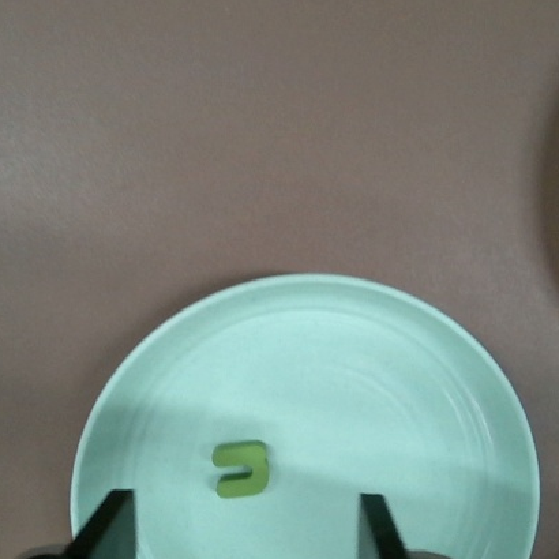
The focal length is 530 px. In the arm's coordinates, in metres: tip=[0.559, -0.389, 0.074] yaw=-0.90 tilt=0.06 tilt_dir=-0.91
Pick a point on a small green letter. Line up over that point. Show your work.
Small green letter: pixel (259, 469)
Spot straight below the gripper: (247, 458)
Gap right in the picture: about 0.005 m
Gap up in the picture: about -0.005 m
Picture right, in the arm's axes = (cos(yaw), sin(yaw)) = (cos(-0.90), sin(-0.90)) = (0.622, -0.783)
Picture up, in the arm's axes = (-sin(yaw), cos(yaw)) = (0.783, 0.622)
Move = gap right * picture right + gap up * picture up = 0.005 * (0.622, -0.783) + (-0.005) * (0.783, 0.622) = (-0.001, -0.007) m
Goal = tip + move = (0.559, -0.389) + (-0.001, -0.007) = (0.558, -0.396) m
Length of the move = sqrt((-0.001)^2 + (-0.007)^2) = 0.007 m
Lined up to begin with (within 0.02 m)? 0.007 < 0.02, so yes
